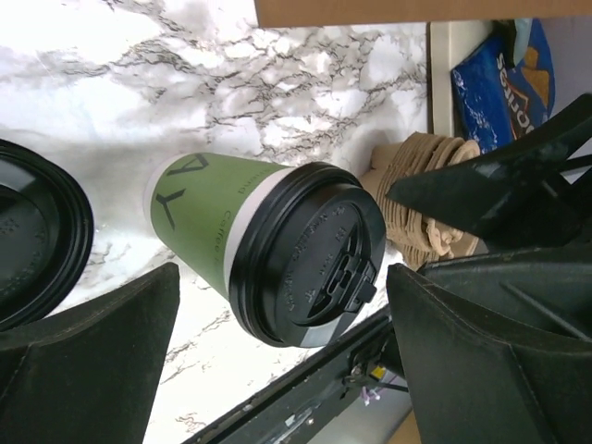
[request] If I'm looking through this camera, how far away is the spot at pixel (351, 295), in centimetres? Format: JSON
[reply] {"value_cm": 18.2}
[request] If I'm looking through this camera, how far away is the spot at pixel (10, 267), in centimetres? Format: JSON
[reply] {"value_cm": 16.6}
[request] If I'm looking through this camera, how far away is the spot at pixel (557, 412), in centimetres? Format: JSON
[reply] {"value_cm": 5.6}
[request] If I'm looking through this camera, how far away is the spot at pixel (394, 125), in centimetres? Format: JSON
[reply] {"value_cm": 41.2}
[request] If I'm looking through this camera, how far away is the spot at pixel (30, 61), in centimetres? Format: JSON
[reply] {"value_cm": 16.0}
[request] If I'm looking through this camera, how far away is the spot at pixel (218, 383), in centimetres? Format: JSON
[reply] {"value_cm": 32.6}
